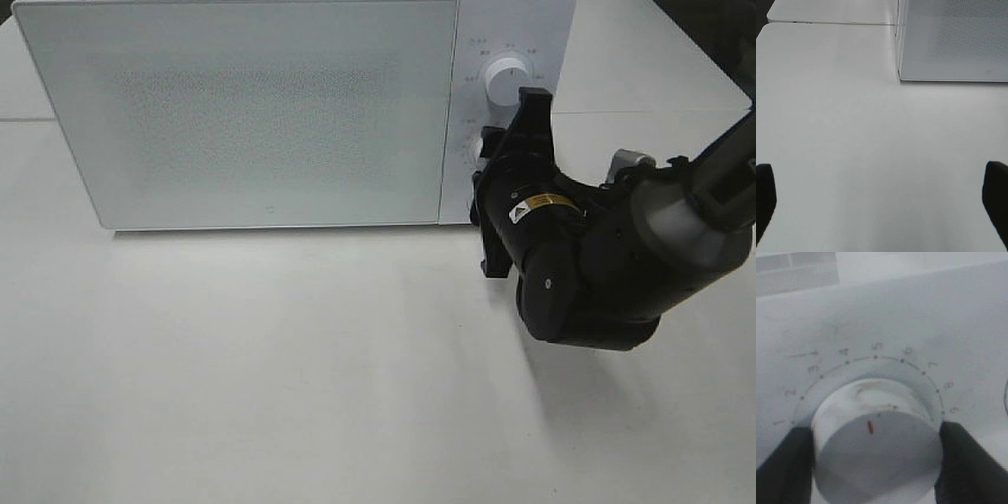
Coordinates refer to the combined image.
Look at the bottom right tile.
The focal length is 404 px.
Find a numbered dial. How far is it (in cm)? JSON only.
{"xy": [878, 467], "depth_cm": 10.7}
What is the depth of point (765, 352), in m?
0.108
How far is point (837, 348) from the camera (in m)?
0.111
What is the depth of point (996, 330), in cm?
12.2
